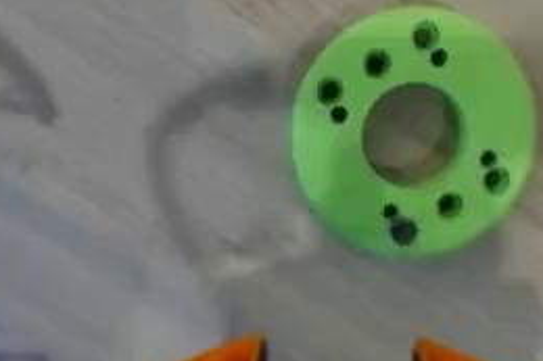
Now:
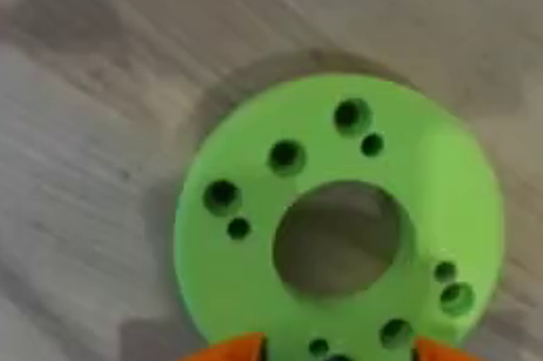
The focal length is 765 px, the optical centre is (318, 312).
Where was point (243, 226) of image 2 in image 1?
[342, 113]
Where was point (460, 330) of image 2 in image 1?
[499, 207]
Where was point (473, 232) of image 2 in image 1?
[511, 130]
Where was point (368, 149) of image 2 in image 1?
[436, 60]
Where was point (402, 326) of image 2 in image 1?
[454, 201]
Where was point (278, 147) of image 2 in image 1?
[371, 55]
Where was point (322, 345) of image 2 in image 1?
[393, 210]
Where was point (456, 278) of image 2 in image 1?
[496, 164]
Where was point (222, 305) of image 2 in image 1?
[323, 172]
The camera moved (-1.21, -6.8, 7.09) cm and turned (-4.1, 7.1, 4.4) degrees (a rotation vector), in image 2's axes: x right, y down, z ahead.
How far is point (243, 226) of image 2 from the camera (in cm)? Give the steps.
Match in image 1: (342, 113)
Lens distortion: small
With the camera's turn undone = (342, 113) rotated by (4.1, -7.1, -4.4) degrees = (229, 55)
Shift in y = 55 − 226 = -171 px
Pixels from centre = 55 − 312 = -257 px
Depth = (focal length × move down − pixels from centre × move ahead) ÷ shift = (765 × (-6.8) − (-257) × 7.09) ÷ (-171) = (-5202 − (-1822.13)) ÷ (-171) = -3379.87 ÷ (-171) = 19.8 cm
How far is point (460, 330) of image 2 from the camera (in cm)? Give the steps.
Match in image 1: (499, 207)
Lens distortion: small
With the camera's turn undone = (499, 207) rotated by (4.1, -7.1, -4.4) degrees = (392, 143)
Shift in y = 143 − 330 = -187 px
Pixels from centre = 143 − 312 = -169 px
Depth = (focal length × move down − pixels from centre × move ahead) ÷ shift = (765 × (-6.8) − (-169) × 7.09) ÷ (-187) = (-5202 − (-1198.21)) ÷ (-187) = -4003.79 ÷ (-187) = 21.4 cm
